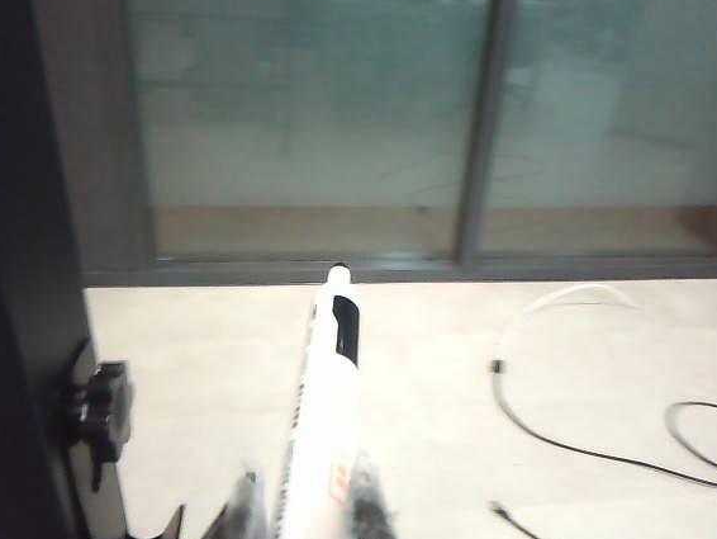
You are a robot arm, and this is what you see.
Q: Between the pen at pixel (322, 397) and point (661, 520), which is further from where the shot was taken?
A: point (661, 520)
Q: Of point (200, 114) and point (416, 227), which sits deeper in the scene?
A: point (416, 227)
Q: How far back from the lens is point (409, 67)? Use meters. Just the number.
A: 1.59
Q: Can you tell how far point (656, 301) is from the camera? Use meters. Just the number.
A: 1.94
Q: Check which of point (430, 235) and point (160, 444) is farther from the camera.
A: point (430, 235)
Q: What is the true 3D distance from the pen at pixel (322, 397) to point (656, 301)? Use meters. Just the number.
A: 2.08
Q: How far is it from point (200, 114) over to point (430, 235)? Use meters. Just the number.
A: 0.80
